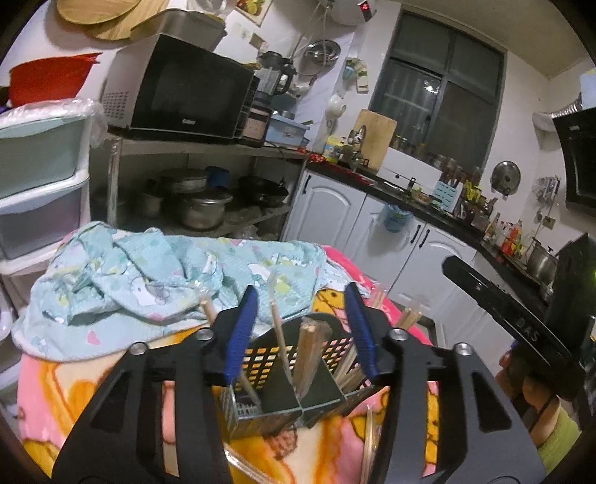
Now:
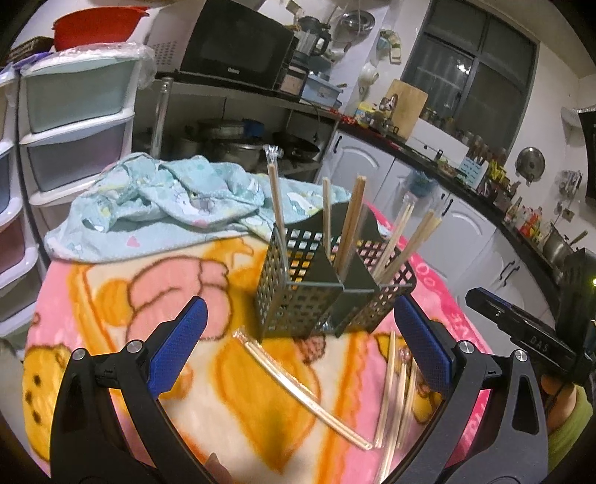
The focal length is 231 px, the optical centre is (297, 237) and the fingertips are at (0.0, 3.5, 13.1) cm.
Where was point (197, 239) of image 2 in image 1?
[155, 335]
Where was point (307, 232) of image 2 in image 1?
[261, 348]
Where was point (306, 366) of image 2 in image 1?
[278, 462]
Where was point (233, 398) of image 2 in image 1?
out of view
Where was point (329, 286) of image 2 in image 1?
[287, 412]
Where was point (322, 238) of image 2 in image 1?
[278, 352]
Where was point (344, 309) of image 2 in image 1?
[311, 413]
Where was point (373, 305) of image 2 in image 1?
[341, 406]
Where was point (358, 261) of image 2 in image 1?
[323, 366]
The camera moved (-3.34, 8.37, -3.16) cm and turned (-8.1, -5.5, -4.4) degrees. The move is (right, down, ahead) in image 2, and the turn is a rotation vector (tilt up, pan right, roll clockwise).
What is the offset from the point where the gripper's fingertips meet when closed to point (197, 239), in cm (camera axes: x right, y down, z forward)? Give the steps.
Same point in image 1: (155, 335)
Lens distortion: too large to triangulate
Estimated depth ~ 33.2 cm
Right of the camera ~ -15.4 cm
Down from the camera ~ 0.4 cm
From the fingertips = (right, down, depth) - fingertips = (-15.4, 0.4, 33.2) - (0.0, 3.5, 13.1) = (-15.4, -3.1, 20.1) cm
If I closed now, would that point be between the fingertips? no
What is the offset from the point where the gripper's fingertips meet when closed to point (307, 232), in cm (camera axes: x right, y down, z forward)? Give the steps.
Same point in image 1: (261, 348)
Lens distortion: too large to triangulate
Estimated depth ~ 26.2 cm
Right of the camera = (x - centre x) * depth / focal length = (307 - 297) * 26.2 / 231 = 1.1 cm
Down from the camera = (y - centre y) * depth / focal length = (232 - 237) * 26.2 / 231 = -0.6 cm
From the fingertips = (right, down, depth) - fingertips = (1.1, -0.6, 26.2) - (0.0, 3.5, 13.1) = (1.1, -4.1, 13.1) cm
If I closed now, would that point be between the fingertips? no
